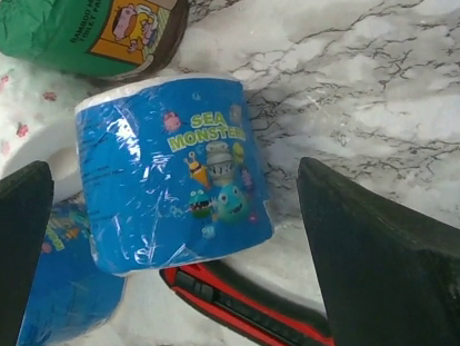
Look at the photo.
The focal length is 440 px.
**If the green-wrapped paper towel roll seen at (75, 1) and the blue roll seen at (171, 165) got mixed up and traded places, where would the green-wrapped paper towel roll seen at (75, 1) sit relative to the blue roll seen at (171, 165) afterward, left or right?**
right

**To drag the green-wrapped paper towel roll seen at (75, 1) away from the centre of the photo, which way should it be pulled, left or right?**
left

